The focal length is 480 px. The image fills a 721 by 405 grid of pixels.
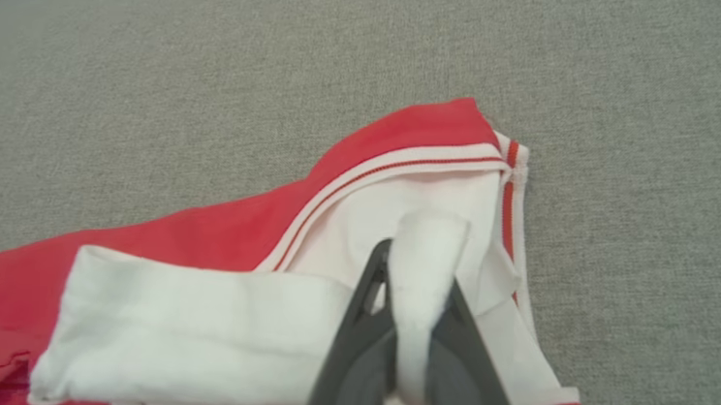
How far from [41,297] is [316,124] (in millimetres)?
137

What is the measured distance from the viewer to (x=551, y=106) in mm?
197

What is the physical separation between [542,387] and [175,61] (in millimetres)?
258

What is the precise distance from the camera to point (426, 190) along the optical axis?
14.8cm

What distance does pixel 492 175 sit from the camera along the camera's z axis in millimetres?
146

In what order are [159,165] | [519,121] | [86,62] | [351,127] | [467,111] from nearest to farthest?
1. [467,111]
2. [519,121]
3. [351,127]
4. [159,165]
5. [86,62]

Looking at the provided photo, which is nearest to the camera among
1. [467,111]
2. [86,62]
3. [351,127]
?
[467,111]

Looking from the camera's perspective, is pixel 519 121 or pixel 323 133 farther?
pixel 323 133

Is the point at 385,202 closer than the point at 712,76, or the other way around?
the point at 385,202

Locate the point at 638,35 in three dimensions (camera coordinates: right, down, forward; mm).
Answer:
(124, -75, 206)

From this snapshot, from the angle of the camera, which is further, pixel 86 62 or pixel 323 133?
pixel 86 62

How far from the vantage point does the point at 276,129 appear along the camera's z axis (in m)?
0.232

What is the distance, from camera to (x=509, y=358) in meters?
0.137

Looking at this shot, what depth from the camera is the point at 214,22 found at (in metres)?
0.298

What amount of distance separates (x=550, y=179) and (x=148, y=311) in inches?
5.66

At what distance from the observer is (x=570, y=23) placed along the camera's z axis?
0.219 metres

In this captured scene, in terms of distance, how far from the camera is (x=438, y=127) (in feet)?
0.553

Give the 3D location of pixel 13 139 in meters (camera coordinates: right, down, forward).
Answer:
(-0.207, -0.038, 0.291)

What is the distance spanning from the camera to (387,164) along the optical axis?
0.503 feet

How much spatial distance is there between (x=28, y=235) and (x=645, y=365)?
27.6 cm

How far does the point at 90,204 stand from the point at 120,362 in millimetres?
145

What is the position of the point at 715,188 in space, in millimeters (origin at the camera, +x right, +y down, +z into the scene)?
(127, -5, 162)

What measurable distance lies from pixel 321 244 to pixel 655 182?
4.86 inches
